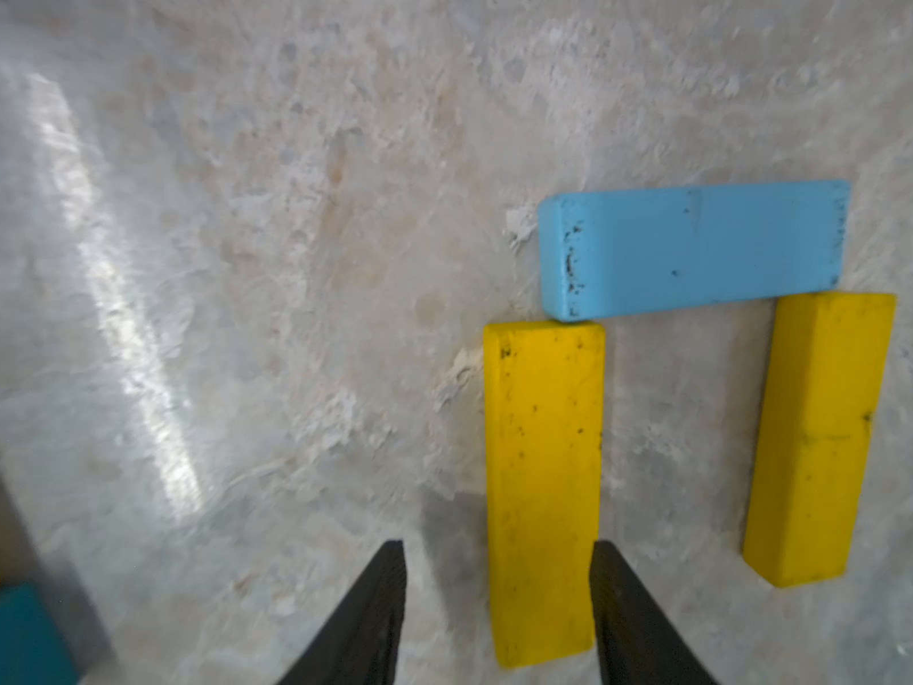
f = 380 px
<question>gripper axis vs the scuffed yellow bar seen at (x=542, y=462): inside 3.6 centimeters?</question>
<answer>Yes.</answer>
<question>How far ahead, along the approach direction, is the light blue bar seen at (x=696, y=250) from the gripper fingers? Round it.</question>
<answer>4 centimeters.</answer>
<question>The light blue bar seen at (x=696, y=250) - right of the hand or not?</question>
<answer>Yes.</answer>
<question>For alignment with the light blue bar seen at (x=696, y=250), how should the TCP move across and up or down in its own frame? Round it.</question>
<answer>5 centimeters to the right, 6 centimeters up.</answer>
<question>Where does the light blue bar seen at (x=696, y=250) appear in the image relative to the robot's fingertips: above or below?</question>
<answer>Above.</answer>
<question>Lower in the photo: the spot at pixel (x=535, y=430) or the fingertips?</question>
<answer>The fingertips.</answer>
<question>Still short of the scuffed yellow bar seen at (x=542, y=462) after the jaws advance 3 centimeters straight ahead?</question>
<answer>No.</answer>
